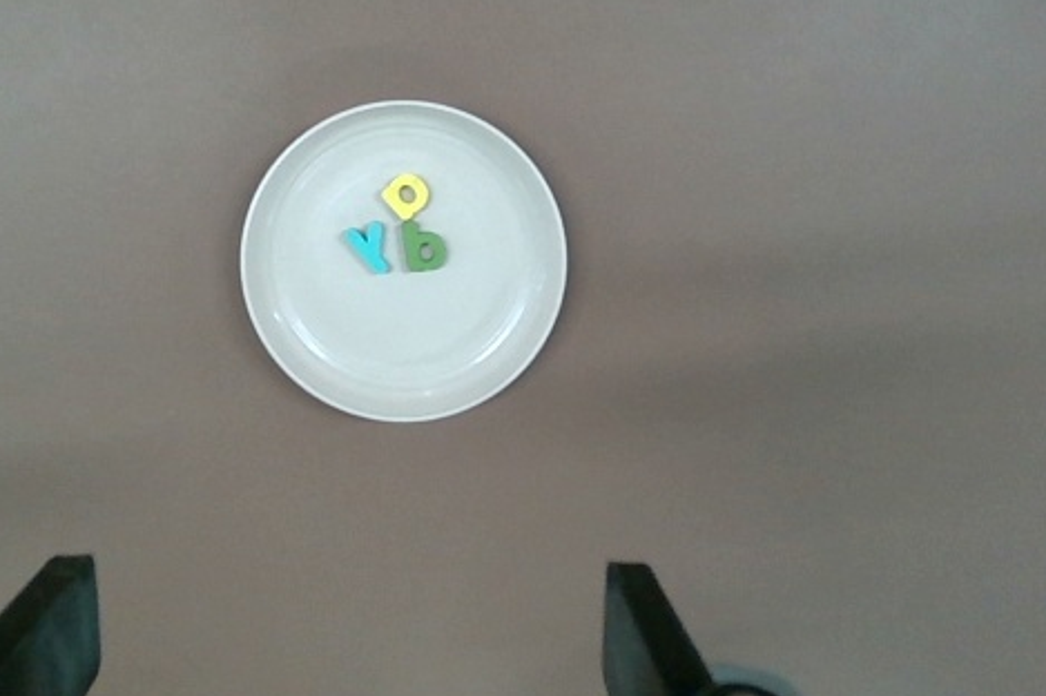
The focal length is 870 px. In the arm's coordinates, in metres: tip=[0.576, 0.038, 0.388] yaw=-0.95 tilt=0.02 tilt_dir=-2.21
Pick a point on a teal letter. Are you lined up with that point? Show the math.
Teal letter: pixel (369, 246)
Where the gripper would land: (388, 277)
Error right in the picture ≈ -0.011 m
Error up in the picture ≈ 0.020 m
Picture right, in the arm's axes = (cos(yaw), sin(yaw)) = (cos(-0.95), sin(-0.95)) = (0.582, -0.813)
Picture up, in the arm's axes = (-sin(yaw), cos(yaw)) = (0.813, 0.582)
Move = error right × picture right + error up × picture up = -0.011 × (0.582, -0.813) + 0.020 × (0.813, 0.582) = (0.010, 0.021) m
Target = tip + move = (0.576, 0.038) + (0.010, 0.021) = (0.586, 0.059) m
Length of the move = √(0.010² + 0.021²) = 0.023 m
Lined up (within 0.02 m)? 0.023 ≥ 0.02, so no
